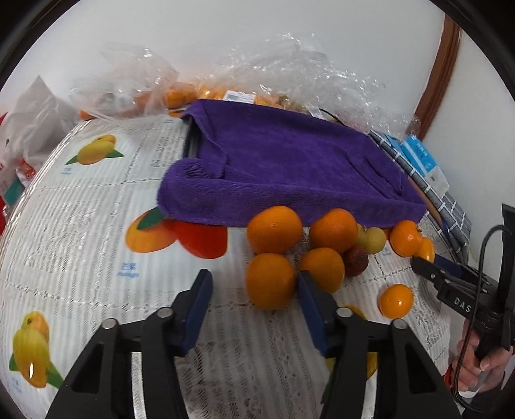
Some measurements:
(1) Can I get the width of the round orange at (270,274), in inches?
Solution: 1.2
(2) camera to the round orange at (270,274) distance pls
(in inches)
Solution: 4.3
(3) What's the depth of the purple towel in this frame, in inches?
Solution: 9.0
